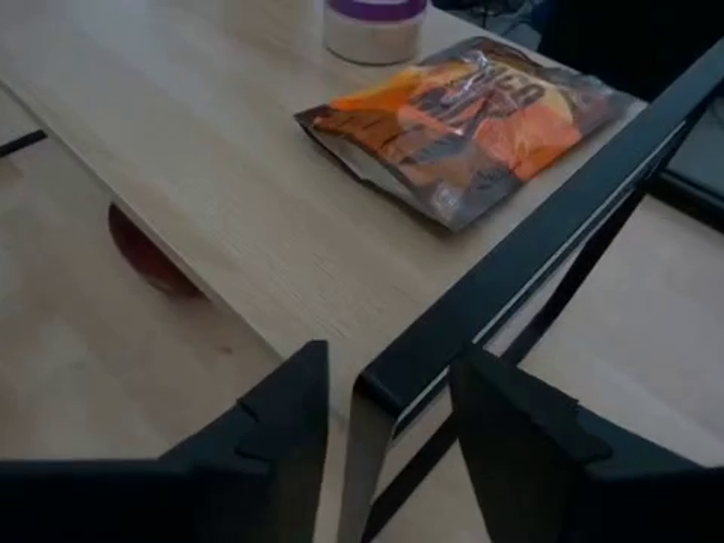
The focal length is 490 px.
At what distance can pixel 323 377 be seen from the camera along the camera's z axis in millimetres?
86

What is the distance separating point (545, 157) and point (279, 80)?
0.349 ft

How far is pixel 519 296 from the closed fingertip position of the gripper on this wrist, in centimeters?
3.7

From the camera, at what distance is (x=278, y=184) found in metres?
0.157

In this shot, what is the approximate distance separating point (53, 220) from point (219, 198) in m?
0.268

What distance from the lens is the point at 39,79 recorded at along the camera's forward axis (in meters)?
0.189

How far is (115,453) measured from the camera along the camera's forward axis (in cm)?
25.4

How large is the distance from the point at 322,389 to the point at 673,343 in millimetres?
309

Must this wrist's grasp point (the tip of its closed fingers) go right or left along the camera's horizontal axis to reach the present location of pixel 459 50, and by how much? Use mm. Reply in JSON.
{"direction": "right", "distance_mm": 36}

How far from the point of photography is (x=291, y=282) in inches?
5.25

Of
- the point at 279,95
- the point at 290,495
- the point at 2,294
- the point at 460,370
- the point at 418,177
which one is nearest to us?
the point at 290,495

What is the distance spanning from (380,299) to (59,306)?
10.37 inches

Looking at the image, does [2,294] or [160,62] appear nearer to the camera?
[160,62]

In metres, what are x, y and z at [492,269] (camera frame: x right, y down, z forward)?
(0.031, -0.001, 0.118)

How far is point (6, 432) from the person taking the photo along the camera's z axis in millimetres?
256

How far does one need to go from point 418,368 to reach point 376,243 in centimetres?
5.4

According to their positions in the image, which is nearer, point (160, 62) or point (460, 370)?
point (460, 370)

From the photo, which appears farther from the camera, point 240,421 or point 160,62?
point 160,62

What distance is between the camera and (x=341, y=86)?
19.8 centimetres

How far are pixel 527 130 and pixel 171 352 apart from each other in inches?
9.03

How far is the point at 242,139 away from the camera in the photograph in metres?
0.170

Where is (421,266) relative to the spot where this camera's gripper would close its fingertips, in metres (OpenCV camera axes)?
(0.011, -0.020, 0.032)

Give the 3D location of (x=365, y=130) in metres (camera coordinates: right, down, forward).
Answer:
(0.001, -0.049, 0.171)

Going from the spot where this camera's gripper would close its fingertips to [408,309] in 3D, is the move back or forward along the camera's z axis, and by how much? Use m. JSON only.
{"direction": "forward", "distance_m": 0.022}

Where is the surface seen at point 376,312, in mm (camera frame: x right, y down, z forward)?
(4, 11, 130)

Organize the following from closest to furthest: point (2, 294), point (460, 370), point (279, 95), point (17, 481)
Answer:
point (17, 481) < point (460, 370) < point (279, 95) < point (2, 294)

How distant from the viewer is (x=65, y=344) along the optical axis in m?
0.289
